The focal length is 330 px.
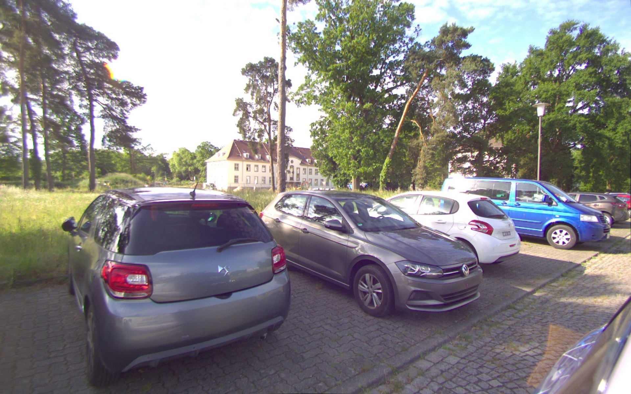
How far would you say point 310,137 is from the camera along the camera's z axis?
6897cm

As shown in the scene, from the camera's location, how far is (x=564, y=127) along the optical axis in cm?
4573

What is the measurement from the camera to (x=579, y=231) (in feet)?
30.0

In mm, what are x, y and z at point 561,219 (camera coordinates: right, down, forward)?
(7151, 720, 9335)

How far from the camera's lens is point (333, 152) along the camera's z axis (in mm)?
43621

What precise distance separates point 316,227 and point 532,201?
26.8ft

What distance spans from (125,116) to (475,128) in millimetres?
47821

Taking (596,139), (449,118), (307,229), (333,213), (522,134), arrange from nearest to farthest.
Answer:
(307,229) → (333,213) → (449,118) → (596,139) → (522,134)

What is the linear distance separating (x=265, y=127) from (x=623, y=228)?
44521 mm

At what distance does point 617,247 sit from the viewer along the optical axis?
31.6 ft

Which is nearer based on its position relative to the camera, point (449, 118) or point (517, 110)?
point (449, 118)

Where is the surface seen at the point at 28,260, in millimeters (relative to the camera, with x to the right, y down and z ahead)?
(-4122, 952, 4759)

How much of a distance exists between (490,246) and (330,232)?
3179mm

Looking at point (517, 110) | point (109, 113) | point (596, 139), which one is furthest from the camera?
point (596, 139)

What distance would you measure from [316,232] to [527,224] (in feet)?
26.8

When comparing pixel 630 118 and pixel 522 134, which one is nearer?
pixel 630 118

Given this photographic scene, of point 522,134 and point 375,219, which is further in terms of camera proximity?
point 522,134

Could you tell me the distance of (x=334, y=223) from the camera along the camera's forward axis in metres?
4.47

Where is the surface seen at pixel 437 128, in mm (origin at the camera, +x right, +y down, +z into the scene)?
(14569, -7245, 37753)

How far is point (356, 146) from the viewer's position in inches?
1652

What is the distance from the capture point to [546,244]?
9.67 meters

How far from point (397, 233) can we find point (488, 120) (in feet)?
169

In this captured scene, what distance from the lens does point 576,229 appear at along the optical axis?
354 inches
